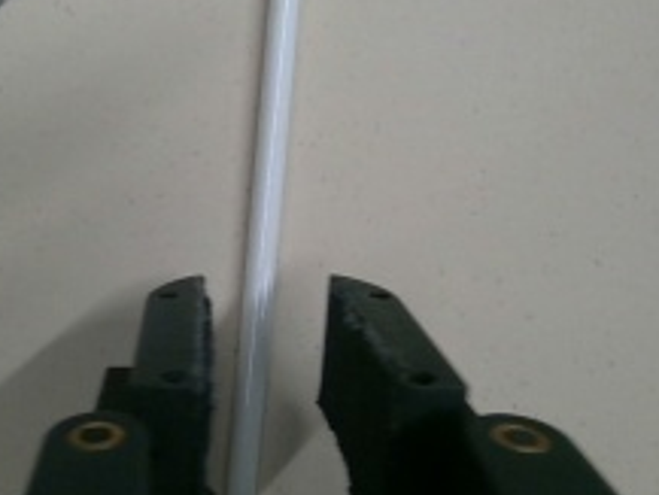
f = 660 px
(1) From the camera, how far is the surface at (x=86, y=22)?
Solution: 13.1 centimetres
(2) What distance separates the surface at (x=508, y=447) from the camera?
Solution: 7.1 centimetres
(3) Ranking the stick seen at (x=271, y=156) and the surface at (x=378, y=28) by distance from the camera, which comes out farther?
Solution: The surface at (x=378, y=28)
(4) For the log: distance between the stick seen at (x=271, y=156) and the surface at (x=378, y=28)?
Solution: 4.3 centimetres
